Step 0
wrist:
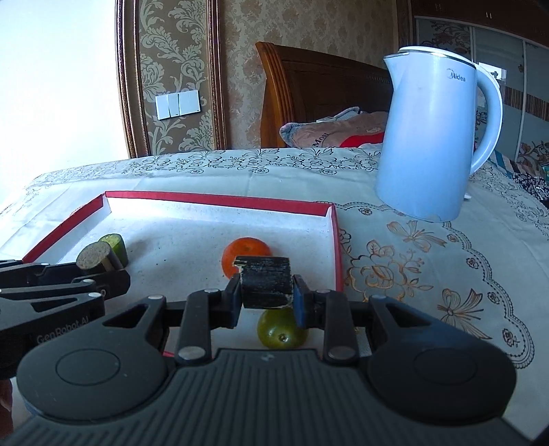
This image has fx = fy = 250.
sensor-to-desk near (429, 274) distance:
214mm
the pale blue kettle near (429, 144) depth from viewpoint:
270mm
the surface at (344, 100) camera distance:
1418mm
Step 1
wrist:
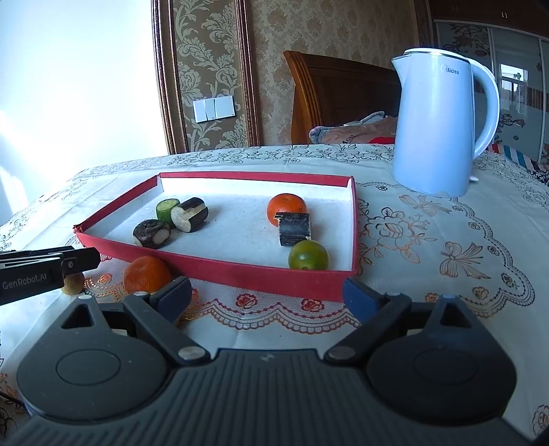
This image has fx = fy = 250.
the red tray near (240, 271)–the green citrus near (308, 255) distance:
54mm
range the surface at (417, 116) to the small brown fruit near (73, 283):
501mm
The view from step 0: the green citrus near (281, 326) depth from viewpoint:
147mm
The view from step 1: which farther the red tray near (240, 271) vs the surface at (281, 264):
the surface at (281, 264)
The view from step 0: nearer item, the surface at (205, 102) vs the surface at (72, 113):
the surface at (72, 113)
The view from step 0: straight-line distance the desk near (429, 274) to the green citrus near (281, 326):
168mm
